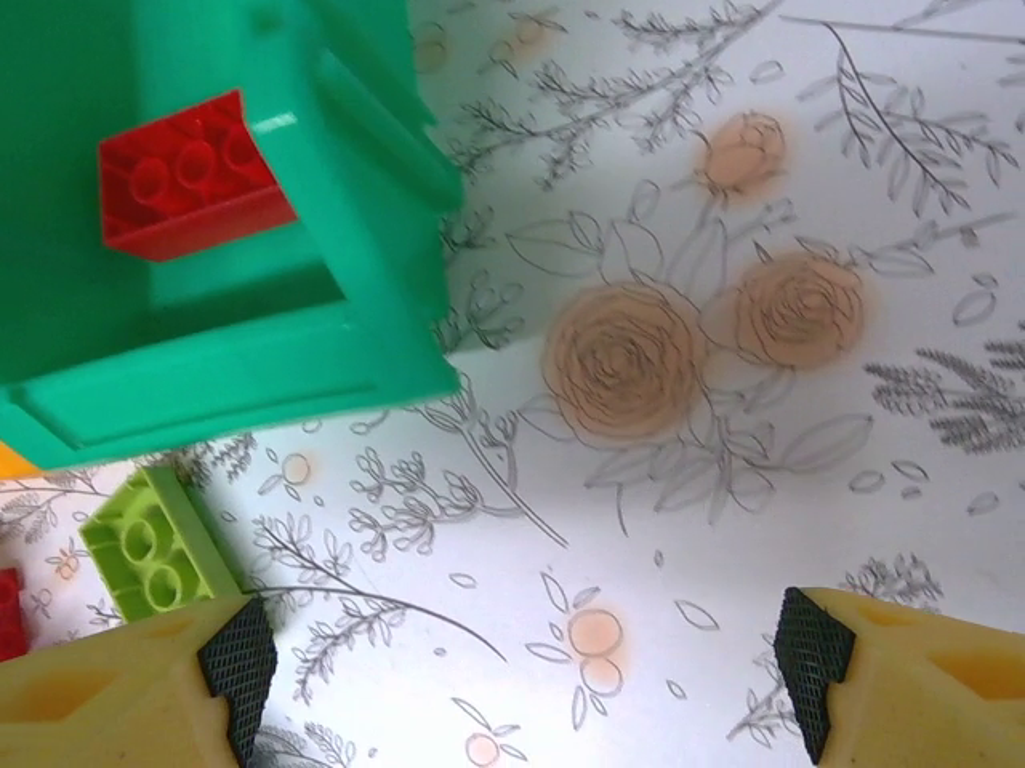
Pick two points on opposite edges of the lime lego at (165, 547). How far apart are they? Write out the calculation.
Real size: about 3.4 cm
Edge pixels: (105, 583), (203, 526)
Size in the image = sqrt((203 - 105)^2 + (583 - 526)^2) = 113 px
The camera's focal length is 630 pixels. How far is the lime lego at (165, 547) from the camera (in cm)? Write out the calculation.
Depth = focal length * real size / size in the image = 630 * 3.4 / 113 = 19.0 cm
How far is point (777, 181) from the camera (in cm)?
14.4
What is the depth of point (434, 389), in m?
0.134
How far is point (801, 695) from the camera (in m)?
0.088
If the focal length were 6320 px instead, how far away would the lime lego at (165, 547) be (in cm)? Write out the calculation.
Depth = focal length * real size / size in the image = 6320 * 3.4 / 113 = 190.2 cm
